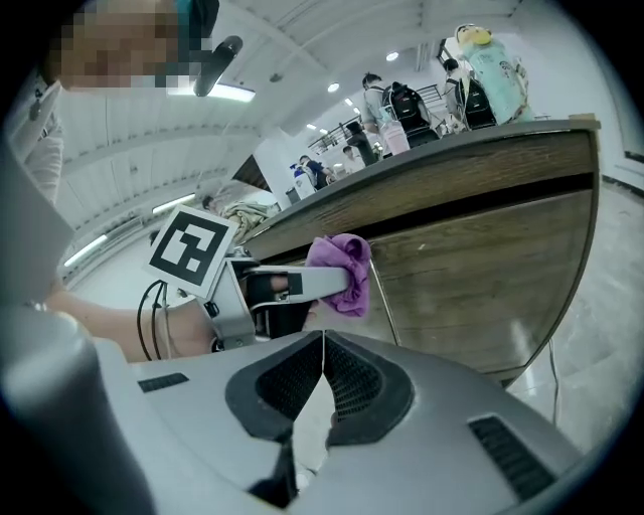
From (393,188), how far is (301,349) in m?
0.18

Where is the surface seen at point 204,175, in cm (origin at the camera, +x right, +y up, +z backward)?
(-302.4, 213.6, -306.9)

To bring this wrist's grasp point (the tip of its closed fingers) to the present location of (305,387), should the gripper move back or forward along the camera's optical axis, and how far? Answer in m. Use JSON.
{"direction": "back", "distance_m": 0.022}

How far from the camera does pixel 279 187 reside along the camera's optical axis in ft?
11.21

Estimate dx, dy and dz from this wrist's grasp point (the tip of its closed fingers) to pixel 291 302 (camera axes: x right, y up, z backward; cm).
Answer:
(-2.0, 1.5, -2.2)

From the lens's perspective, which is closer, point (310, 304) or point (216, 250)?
point (216, 250)

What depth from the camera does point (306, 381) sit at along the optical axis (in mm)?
85

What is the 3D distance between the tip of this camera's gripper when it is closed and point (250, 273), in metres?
0.07

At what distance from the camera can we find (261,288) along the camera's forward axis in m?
0.12

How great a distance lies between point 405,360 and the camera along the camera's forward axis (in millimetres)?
64

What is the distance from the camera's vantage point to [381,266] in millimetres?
222

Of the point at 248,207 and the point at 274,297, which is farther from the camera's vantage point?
the point at 248,207

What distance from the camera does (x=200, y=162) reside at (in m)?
2.58

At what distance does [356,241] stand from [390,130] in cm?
48.8

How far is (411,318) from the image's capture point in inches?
9.78

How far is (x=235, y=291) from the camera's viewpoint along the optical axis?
101mm

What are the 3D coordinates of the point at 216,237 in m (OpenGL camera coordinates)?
(-0.082, 0.016, -0.105)

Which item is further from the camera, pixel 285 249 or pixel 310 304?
pixel 285 249

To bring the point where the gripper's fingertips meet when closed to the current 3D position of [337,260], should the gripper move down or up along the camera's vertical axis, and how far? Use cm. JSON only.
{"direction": "up", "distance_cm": 5.1}

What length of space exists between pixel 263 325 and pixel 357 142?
1.907 feet

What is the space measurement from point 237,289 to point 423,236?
20.9cm

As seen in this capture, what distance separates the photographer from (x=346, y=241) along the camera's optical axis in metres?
0.16

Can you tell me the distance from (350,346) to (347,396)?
0.04 metres

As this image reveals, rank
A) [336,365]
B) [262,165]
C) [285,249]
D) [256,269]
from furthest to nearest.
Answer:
1. [262,165]
2. [285,249]
3. [256,269]
4. [336,365]

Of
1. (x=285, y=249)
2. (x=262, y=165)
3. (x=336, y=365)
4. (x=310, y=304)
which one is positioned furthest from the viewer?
(x=262, y=165)

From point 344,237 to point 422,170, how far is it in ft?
0.37

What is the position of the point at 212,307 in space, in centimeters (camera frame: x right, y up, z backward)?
(-7.8, -3.5, -9.3)
